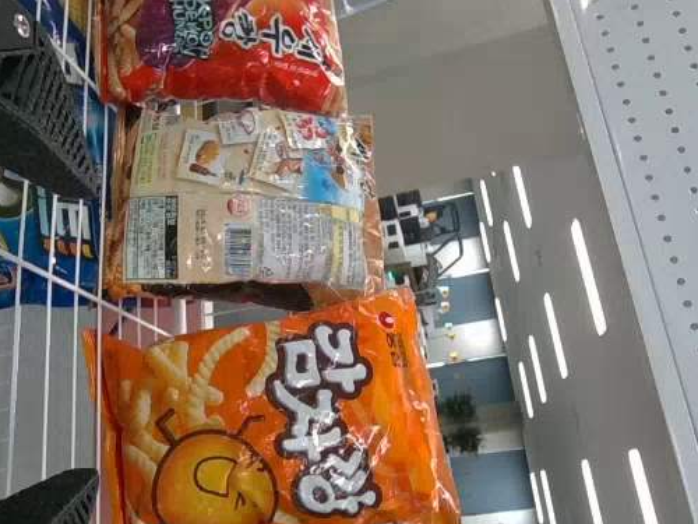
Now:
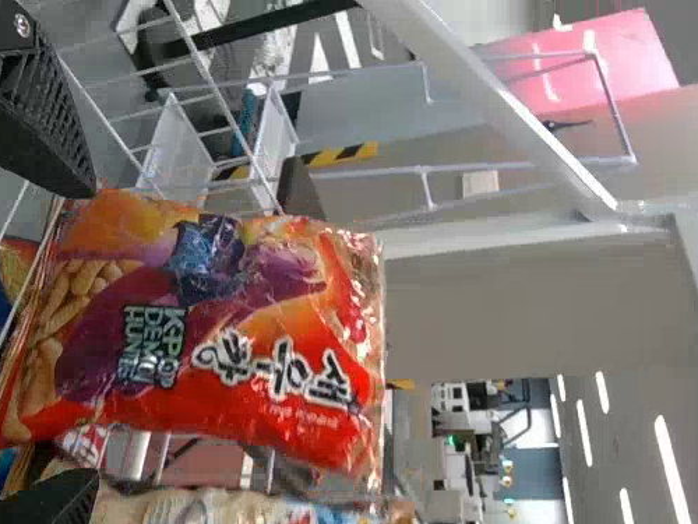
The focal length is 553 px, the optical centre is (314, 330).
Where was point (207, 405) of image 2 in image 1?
[233, 67]
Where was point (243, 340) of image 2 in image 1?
[250, 18]
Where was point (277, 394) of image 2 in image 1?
[277, 54]
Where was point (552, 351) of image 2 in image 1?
[473, 153]
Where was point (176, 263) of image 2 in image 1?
out of view
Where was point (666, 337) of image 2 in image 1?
[572, 126]
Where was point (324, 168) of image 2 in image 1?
out of view
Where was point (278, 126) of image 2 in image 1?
out of view
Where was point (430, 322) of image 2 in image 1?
hidden
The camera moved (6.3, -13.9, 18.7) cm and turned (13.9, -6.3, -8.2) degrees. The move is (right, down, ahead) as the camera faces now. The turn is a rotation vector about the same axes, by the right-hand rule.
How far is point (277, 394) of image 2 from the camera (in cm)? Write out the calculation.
Same point in image 1: (277, 54)
Lens distortion: small
Corrected for the turn = (277, 54) rotated by (-13.9, 6.3, 8.2) degrees = (366, 207)
Shift in y = 207 - 394 = -187 px
Pixels from centre = 207 - 330 = -123 px
Depth = (focal length * move down - pixels from centre * move ahead) / shift = (553 * (-13.9) - (-123) * 18.7) / (-187) = (-7686.7 - (-2300.1)) / (-187) = -5386.6 / (-187) = 28.8 cm
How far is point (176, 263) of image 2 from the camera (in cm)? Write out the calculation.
Same point in image 1: out of view, so can't triangulate
Depth by eye: about 28.5 cm
